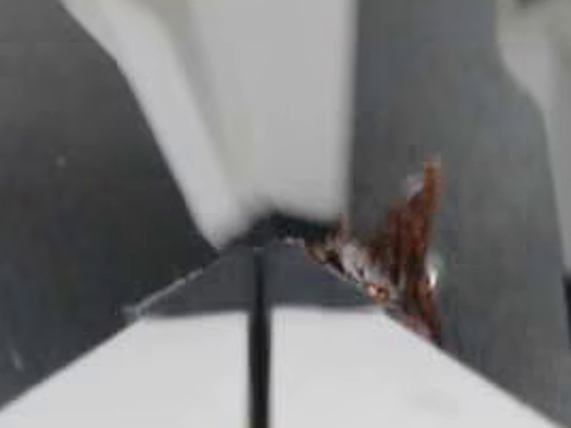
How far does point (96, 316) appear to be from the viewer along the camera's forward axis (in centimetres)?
36.3

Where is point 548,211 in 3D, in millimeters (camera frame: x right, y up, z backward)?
(75, 1, -392)

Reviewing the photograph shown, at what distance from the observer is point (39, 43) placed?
412 mm

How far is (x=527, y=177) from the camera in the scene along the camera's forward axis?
0.398m

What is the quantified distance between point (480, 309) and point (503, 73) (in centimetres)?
8.4

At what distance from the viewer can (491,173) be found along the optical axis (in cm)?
39.7

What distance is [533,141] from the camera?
1.328 ft

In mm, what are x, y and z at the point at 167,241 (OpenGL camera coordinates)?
(-33, -8, -376)

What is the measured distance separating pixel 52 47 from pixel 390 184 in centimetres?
11.0

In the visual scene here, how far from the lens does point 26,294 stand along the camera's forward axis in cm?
36.5

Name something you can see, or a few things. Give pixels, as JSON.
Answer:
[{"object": "wrapper", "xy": [408, 245]}]

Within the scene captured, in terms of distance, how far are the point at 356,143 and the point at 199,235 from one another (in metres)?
0.057

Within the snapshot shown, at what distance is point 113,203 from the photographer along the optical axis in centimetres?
38.3

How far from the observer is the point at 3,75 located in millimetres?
405

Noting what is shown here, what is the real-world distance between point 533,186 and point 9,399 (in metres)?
0.161
